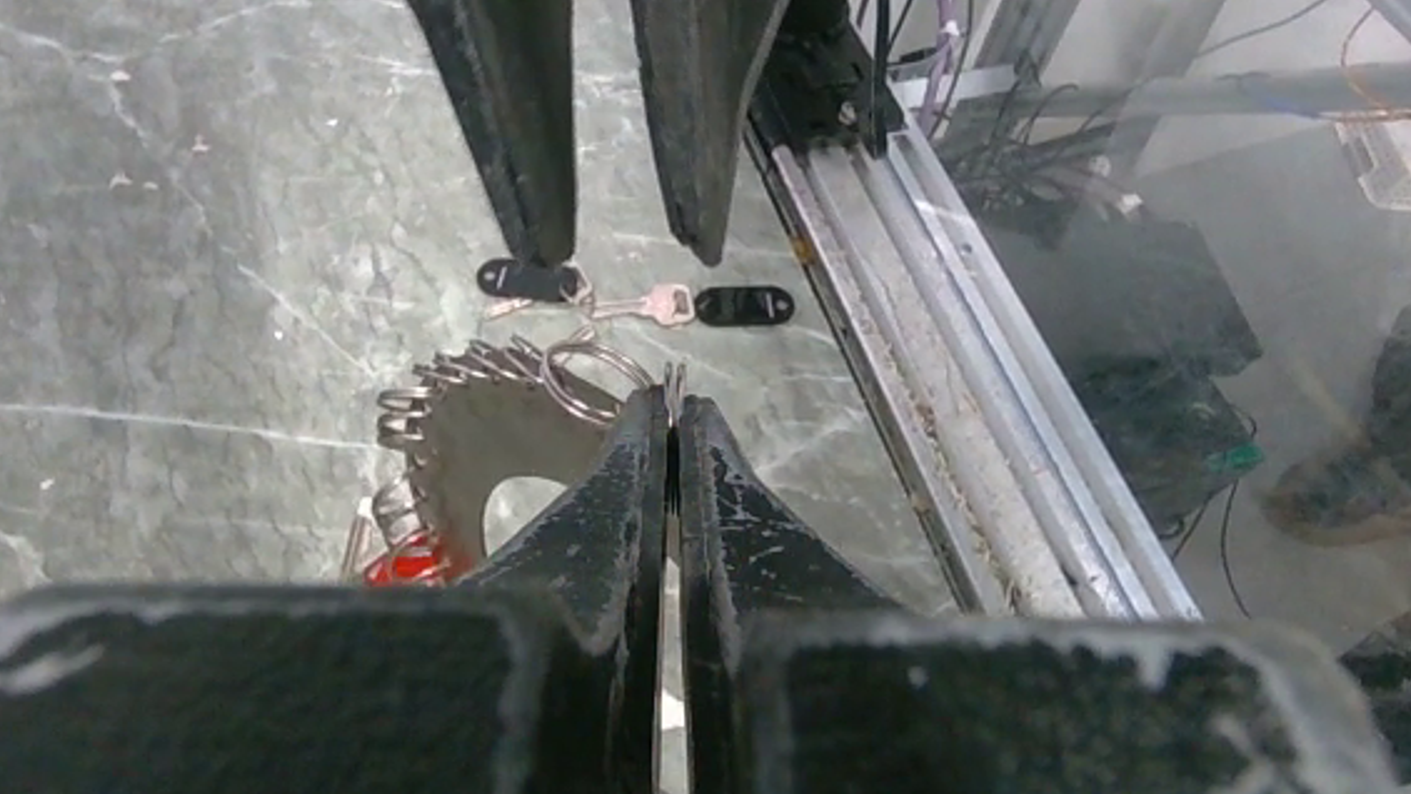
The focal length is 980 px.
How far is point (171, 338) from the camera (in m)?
0.441
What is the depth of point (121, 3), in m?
0.562
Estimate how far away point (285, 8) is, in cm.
57.0
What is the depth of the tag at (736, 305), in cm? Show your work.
True span ≈ 4.8 cm
Endpoints: (695, 305), (792, 305)
Span in pixels = 792 − 695 = 97 px
Distance from the camera = focal length × true span ÷ span in pixels = 980 × 4.8 ÷ 97 = 48.5 cm
